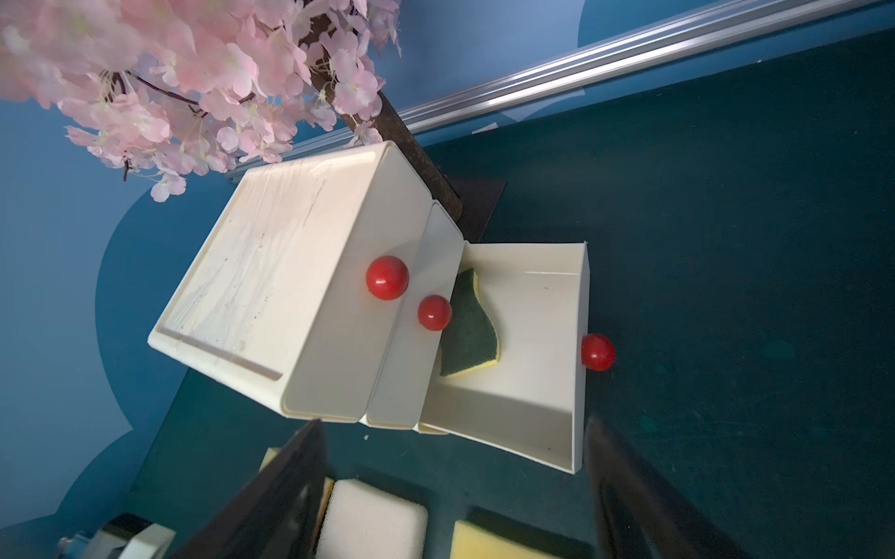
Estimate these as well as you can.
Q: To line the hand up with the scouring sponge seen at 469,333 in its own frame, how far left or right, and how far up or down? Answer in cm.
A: right: 2.3, down: 13.6
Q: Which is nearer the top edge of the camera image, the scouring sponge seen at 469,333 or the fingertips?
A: the scouring sponge seen at 469,333
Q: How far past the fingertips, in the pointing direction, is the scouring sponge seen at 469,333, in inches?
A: 8.9
